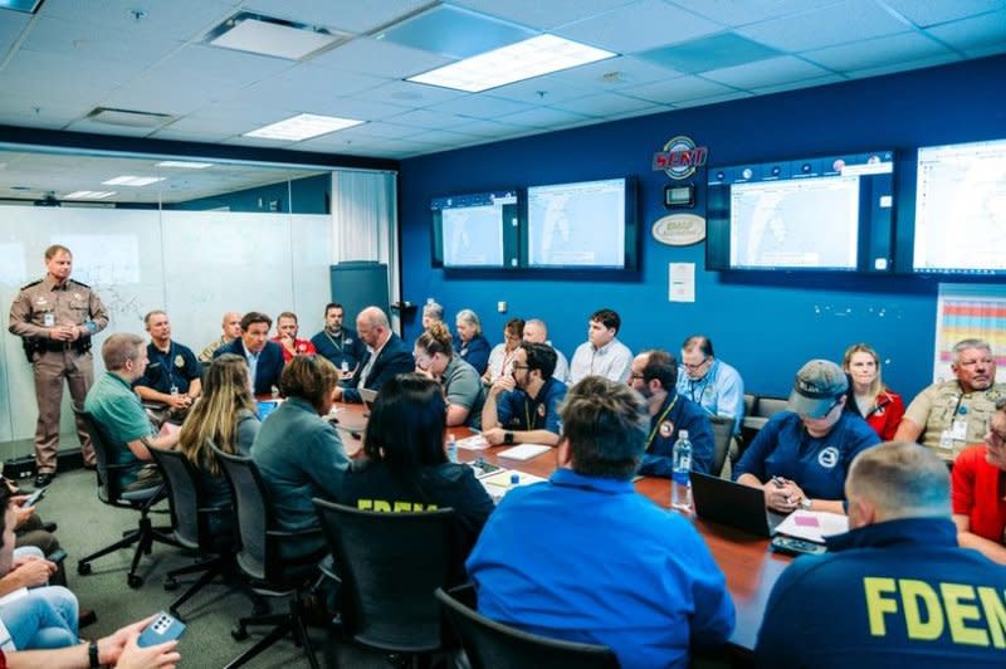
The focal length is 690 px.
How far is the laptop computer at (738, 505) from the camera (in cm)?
228.5
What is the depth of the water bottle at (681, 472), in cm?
272.1
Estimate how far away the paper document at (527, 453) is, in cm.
332.2
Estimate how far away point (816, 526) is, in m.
2.29
